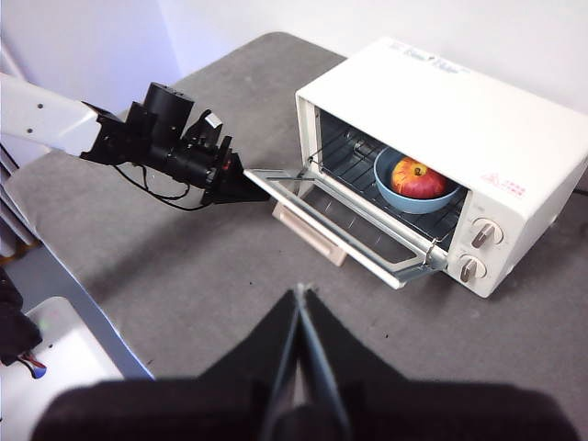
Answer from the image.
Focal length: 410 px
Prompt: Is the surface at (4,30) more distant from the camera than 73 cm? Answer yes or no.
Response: Yes

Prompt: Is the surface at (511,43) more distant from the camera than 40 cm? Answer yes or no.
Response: Yes

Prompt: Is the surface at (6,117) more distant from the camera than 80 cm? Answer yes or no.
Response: No

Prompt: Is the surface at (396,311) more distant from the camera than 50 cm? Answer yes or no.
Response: Yes

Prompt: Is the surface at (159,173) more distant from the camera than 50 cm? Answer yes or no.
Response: Yes

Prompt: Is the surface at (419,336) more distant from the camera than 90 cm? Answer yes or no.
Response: No

